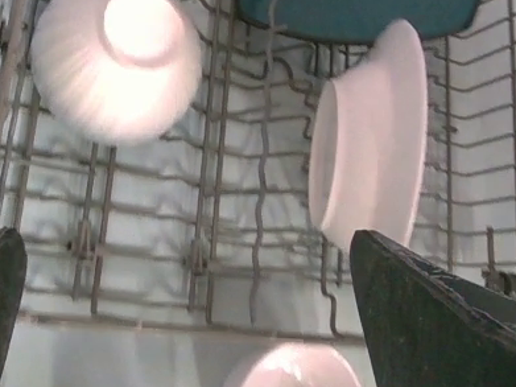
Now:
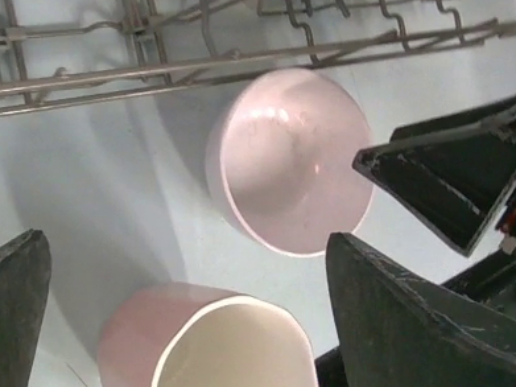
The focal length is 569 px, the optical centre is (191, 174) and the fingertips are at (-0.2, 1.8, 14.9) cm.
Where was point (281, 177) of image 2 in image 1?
out of view
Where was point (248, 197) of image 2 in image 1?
out of view
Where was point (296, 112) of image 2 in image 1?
[306, 371]
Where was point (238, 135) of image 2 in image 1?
[254, 378]
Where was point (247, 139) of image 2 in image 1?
[260, 383]
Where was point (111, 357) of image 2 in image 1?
out of view
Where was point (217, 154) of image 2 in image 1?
out of view
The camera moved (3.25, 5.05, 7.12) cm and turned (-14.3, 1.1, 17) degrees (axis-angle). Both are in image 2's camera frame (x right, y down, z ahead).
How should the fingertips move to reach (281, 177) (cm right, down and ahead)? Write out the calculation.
In image 1: out of view, so can't triangulate
Depth ≈ 38.4 cm
Right of the camera = (x - centre x) · depth / focal length = (281 - 191) · 38.4 / 569 = 6.1 cm
Down from the camera = (y - centre y) · depth / focal length = (177 - 174) · 38.4 / 569 = 0.2 cm
From the fingertips = (right, down, depth) - fingertips = (6.1, 0.2, 38.4) - (-0.2, 1.8, 14.9) = (6.3, -1.6, 23.5) cm
Between the fingers? no
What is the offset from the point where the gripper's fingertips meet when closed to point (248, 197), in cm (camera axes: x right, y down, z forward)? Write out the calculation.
In image 1: out of view, so can't triangulate
Depth ≈ 37.2 cm
Right of the camera = (x - centre x) · depth / focal length = (248 - 191) · 37.2 / 569 = 3.7 cm
Down from the camera = (y - centre y) · depth / focal length = (197 - 174) · 37.2 / 569 = 1.5 cm
From the fingertips = (right, down, depth) - fingertips = (3.7, 1.5, 37.2) - (-0.2, 1.8, 14.9) = (3.9, -0.3, 22.3) cm
Between the fingers? no
